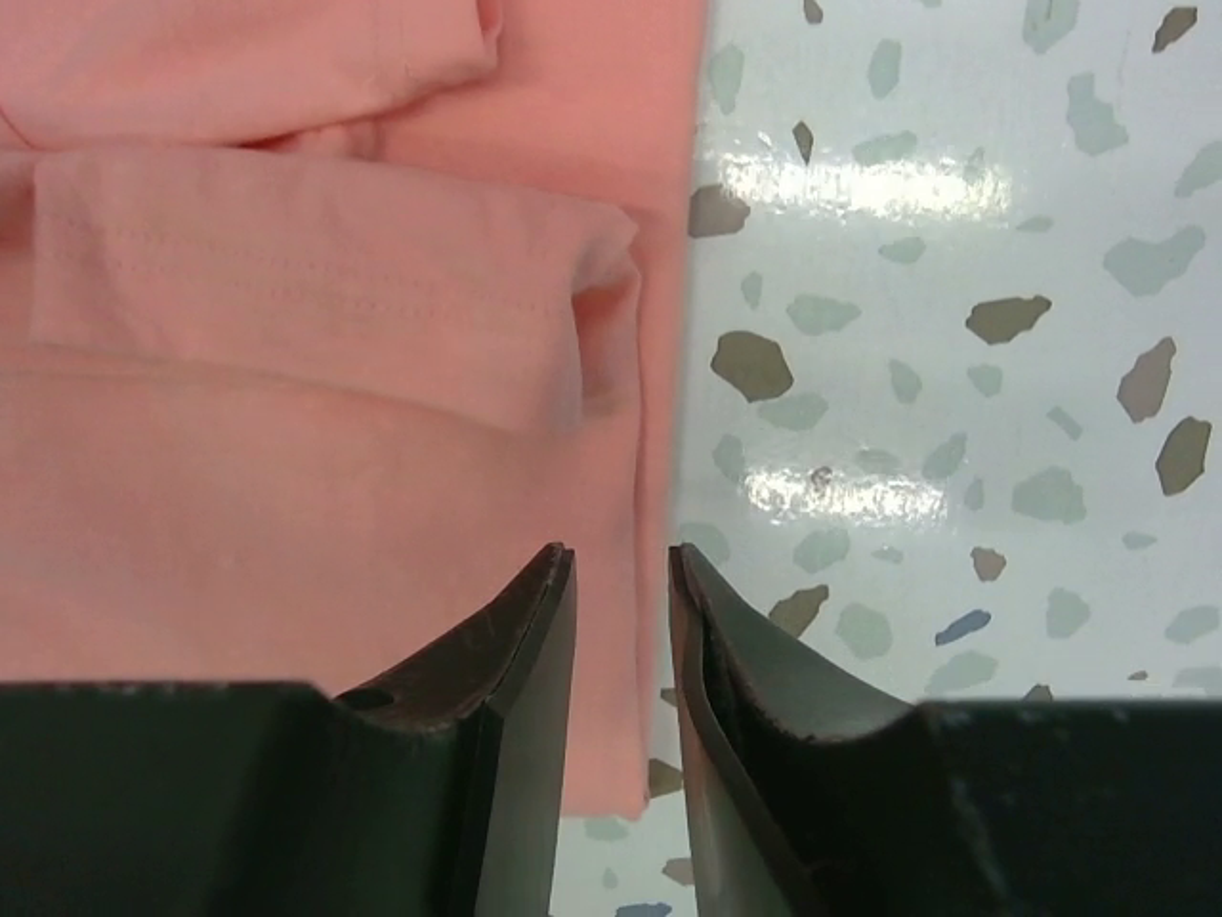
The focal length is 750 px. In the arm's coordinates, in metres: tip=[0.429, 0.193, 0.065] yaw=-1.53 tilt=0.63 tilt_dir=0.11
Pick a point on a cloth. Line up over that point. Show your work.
Cloth: at (298, 377)
Going straight down, the gripper lands at: (629, 498)
Offset right in the image ≈ -0.072 m
Offset up in the image ≈ 0.033 m
Image right, in the arm's axes = (cos(yaw), sin(yaw)) = (cos(-1.53), sin(-1.53)) = (0.041, -0.999)
Image up, in the arm's axes = (-sin(yaw), cos(yaw)) = (0.999, 0.041)
Move = offset right · image right + offset up · image up = -0.072 · (0.041, -0.999) + 0.033 · (0.999, 0.041) = (0.030, 0.073) m
Target = tip + move = (0.429, 0.193) + (0.030, 0.073) = (0.459, 0.266) m
Distance to move = √(0.030² + 0.073²) = 0.079 m
Lined up already (within 0.02 m)? 0.079 ≥ 0.02, so no
